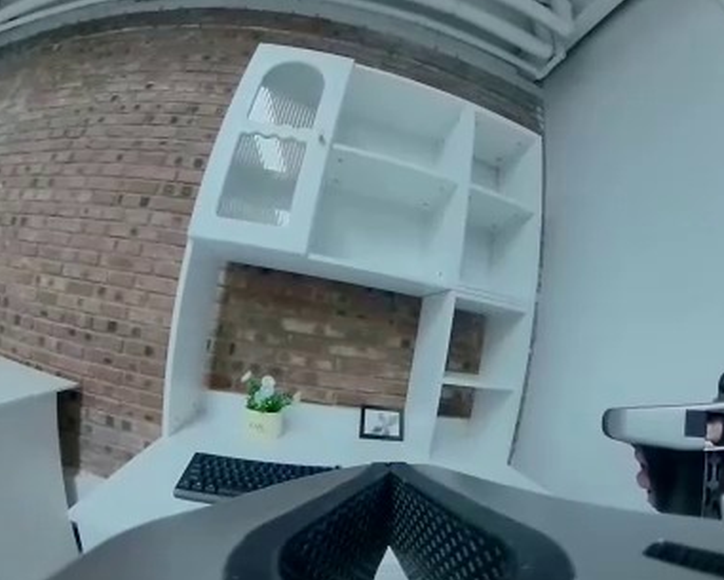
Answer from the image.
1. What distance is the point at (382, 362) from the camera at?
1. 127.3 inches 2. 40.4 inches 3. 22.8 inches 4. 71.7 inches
2. 40.4 inches
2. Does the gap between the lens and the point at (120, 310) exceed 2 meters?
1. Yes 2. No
2. No
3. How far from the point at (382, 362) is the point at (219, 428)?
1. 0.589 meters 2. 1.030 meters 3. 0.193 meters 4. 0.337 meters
1. 0.589 meters
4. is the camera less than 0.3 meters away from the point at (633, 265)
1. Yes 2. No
2. No
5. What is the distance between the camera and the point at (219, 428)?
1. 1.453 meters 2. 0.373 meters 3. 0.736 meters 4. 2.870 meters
3. 0.736 meters
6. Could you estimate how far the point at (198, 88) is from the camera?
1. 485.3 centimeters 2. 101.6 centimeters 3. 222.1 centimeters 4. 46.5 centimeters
2. 101.6 centimeters
